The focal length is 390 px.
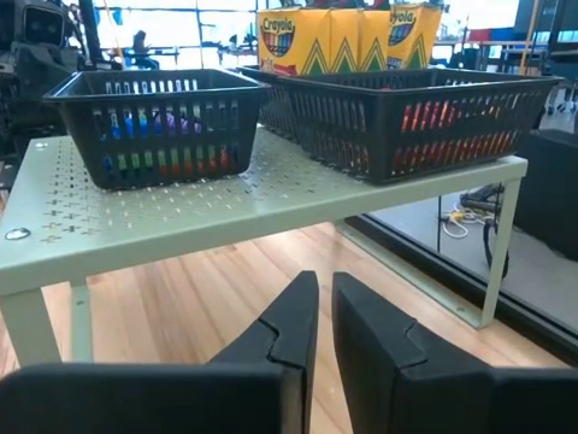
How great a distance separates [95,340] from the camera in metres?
0.321

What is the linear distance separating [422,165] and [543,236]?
2.486 m

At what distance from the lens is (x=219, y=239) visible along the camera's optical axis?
0.185 meters

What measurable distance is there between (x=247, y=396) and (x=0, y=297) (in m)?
0.160

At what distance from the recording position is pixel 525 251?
214.9 cm

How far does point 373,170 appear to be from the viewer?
0.753 ft

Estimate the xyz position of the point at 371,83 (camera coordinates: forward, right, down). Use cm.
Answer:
(32.0, 6.8, -10.9)

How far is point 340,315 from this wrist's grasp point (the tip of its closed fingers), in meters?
0.015

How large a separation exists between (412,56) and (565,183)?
2273 millimetres

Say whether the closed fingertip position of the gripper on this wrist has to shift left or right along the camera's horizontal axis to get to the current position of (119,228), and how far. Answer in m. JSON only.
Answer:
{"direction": "left", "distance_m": 0.088}

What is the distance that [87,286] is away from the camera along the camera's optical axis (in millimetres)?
381

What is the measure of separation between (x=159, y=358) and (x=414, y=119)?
0.252 meters

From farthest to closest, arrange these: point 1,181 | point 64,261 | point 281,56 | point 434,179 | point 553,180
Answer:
1. point 553,180
2. point 1,181
3. point 281,56
4. point 434,179
5. point 64,261

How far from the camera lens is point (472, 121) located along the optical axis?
235 millimetres

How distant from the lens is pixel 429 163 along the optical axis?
0.240 m

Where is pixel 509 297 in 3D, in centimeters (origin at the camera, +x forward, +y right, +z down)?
(35.5, 20.4, 7.4)

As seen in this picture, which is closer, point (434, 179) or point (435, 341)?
point (435, 341)

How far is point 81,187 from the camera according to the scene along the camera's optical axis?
213 mm

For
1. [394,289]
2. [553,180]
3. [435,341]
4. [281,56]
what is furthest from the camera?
[553,180]

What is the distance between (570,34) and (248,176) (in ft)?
10.700

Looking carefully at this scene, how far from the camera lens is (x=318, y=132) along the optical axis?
258mm

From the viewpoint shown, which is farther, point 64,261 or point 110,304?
point 110,304

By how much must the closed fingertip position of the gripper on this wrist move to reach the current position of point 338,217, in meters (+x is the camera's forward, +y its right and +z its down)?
(0.105, 0.016, -0.019)

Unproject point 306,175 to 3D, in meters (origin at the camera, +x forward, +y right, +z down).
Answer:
(0.243, 0.011, -0.026)

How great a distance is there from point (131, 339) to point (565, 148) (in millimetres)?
2465

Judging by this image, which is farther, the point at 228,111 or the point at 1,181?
the point at 1,181

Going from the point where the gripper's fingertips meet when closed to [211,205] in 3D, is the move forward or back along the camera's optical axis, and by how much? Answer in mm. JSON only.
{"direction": "forward", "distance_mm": 90}
